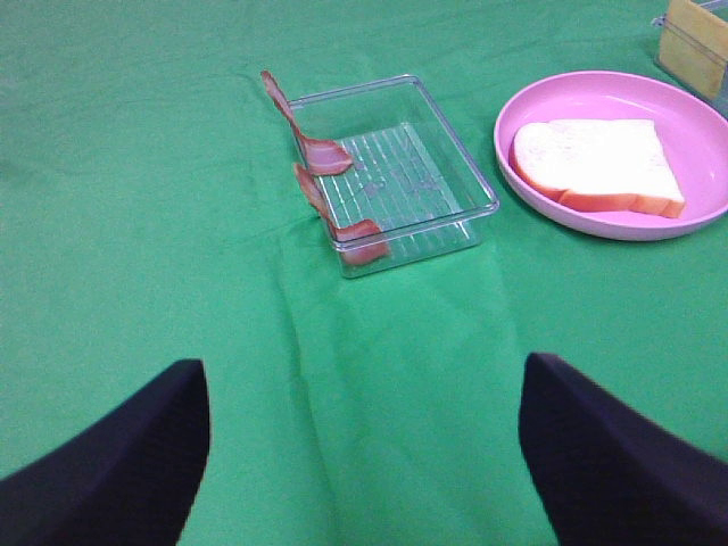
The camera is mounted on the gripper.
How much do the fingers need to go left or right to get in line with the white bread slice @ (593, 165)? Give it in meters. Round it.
0.20 meters to the right
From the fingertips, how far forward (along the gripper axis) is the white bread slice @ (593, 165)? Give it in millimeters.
372 millimeters
